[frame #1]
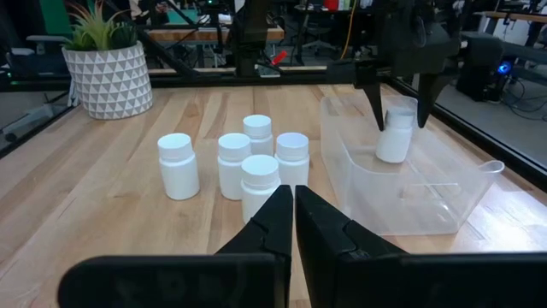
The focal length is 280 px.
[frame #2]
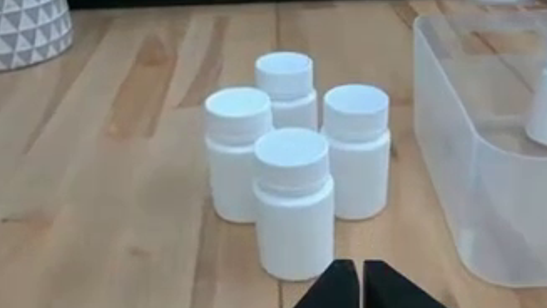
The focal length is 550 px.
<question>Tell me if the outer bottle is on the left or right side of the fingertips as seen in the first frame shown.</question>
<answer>left</answer>
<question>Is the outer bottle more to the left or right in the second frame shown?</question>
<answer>right</answer>
